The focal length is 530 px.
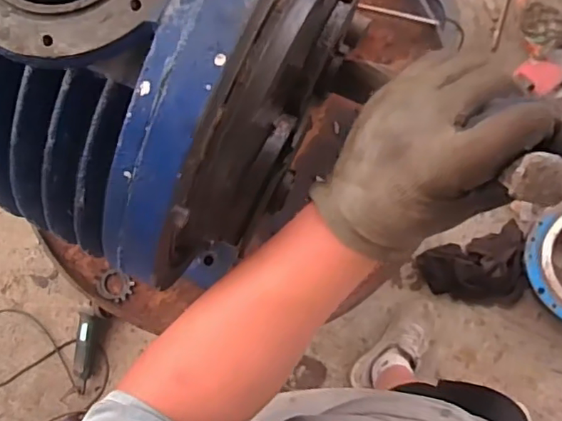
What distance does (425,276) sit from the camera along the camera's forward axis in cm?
157.3

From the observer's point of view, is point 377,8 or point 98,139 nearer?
point 98,139

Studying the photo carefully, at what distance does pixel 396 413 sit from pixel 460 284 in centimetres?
108.2

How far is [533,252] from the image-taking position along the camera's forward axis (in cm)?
151.9

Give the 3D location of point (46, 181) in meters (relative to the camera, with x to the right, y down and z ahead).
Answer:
(-0.177, -0.023, 0.380)

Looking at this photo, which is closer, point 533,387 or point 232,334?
point 232,334

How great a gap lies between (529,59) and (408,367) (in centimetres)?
87.7

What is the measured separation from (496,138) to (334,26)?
18.7 centimetres

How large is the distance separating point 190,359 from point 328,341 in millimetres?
1208

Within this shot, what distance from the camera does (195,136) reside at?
32.3 cm

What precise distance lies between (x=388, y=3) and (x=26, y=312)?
1325 millimetres

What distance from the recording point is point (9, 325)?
151.3 centimetres

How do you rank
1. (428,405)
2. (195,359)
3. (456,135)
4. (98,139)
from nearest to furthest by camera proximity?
(456,135)
(98,139)
(195,359)
(428,405)

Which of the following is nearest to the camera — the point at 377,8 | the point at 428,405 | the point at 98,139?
the point at 98,139

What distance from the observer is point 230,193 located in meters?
0.414

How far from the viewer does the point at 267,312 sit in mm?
386

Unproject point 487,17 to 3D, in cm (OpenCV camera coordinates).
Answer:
(52.8, -51.3, 168.5)

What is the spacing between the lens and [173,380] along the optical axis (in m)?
0.391

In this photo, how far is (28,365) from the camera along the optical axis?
1500 millimetres

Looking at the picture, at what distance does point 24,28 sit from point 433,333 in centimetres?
141.8

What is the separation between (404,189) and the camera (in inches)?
12.55

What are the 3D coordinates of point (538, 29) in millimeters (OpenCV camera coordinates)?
(615, -444, 1591)

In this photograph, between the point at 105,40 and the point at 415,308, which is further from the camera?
the point at 415,308
